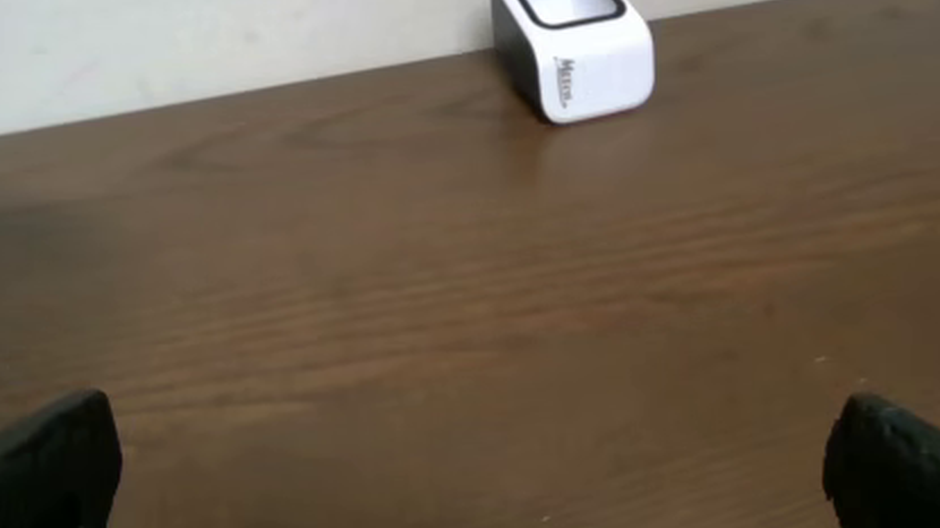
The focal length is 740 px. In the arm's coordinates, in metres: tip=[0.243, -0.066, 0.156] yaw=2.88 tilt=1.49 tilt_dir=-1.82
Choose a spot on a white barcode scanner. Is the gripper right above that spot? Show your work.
White barcode scanner: at (569, 32)
Going straight down, the gripper lands: below the image
Offset right in the image ≈ 0.061 m
Offset up in the image ≈ 0.411 m
Image right, in the arm's axes = (cos(yaw), sin(yaw)) = (cos(2.88), sin(2.88)) = (-0.966, 0.259)
Image up, in the arm's axes = (-sin(yaw), cos(yaw)) = (-0.259, -0.966)
Move = offset right * image right + offset up * image up = 0.061 * (-0.966, 0.259) + 0.411 * (-0.259, -0.966) = (-0.165, -0.381) m
Target = tip + move = (0.243, -0.066) + (-0.165, -0.381) = (0.078, -0.447) m
Distance to move = sqrt((-0.165)^2 + (-0.381)^2) = 0.415 m
Lined up (within 0.02 m)? 0.415 >= 0.02, so no
